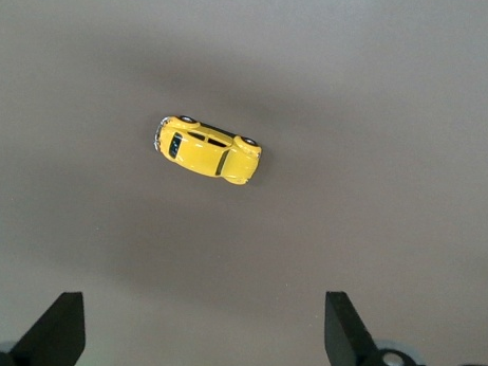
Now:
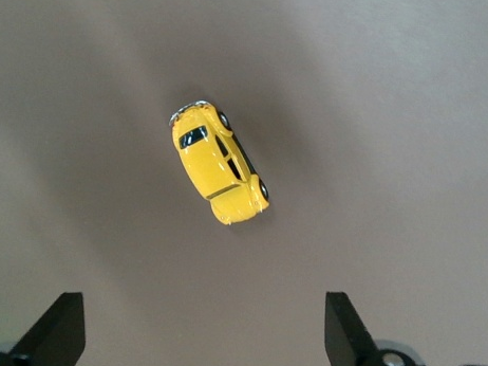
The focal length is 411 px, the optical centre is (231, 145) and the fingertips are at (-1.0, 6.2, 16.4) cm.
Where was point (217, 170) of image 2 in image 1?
[207, 152]
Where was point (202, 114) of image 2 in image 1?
[170, 127]
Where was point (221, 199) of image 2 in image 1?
[226, 169]
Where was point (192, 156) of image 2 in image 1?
[185, 156]
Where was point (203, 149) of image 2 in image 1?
[188, 147]
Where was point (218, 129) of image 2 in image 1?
[187, 127]
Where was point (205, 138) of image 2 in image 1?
[183, 139]
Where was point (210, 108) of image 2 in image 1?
[172, 119]
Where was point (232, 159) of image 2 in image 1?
[210, 137]
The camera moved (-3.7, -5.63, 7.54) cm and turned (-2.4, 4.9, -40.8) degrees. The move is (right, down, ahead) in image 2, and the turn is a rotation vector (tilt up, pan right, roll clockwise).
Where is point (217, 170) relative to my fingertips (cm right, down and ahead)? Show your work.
Match in image 1: (207, 152)
Lens distortion: small
With the camera's turn undone = (207, 152) rotated by (2.4, -4.9, 40.8) degrees = (182, 107)
Disparity in y = 107 - 170 = -63 px
Pixels from centre = 107 - 145 = -38 px
Depth = (focal length * move down - pixels from centre * move ahead) / disparity = (411 * (-5.63) - (-38) * 7.54) / (-63) = (-2313.93 - (-286.52)) / (-63) = -2027.41 / (-63) = 32.2 cm
Right of the camera = (x - centre x) * depth / focal length = (217 - 231) * 32.2 / 411 = -1.1 cm
Down from the camera = (y - centre y) * depth / focal length = (170 - 145) * 32.2 / 411 = 2.0 cm
From the fingertips = (right, down, depth) - fingertips = (-1.1, 2.0, 32.2) - (-1.0, 6.2, 16.4) = (-0.1, -4.2, 15.8) cm
Between the fingers? no
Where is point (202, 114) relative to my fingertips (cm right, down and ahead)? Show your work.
Match in image 1: (170, 127)
Lens distortion: small
With the camera's turn undone = (170, 127) rotated by (2.4, -4.9, 40.8) degrees = (169, 62)
Disparity in y = 62 - 114 = -52 px
Pixels from centre = 62 - 145 = -83 px
Depth = (focal length * move down - pixels from centre * move ahead) / disparity = (411 * (-5.63) - (-83) * 7.54) / (-52) = (-2313.93 - (-625.82)) / (-52) = -1688.11 / (-52) = 32.5 cm
Right of the camera = (x - centre x) * depth / focal length = (202 - 231) * 32.5 / 411 = -2.3 cm
Down from the camera = (y - centre y) * depth / focal length = (114 - 145) * 32.5 / 411 = -2.5 cm
From the fingertips = (right, down, depth) - fingertips = (-2.3, -2.5, 32.5) - (-1.0, 6.2, 16.4) = (-1.3, -8.7, 16.1) cm
Between the fingers? no
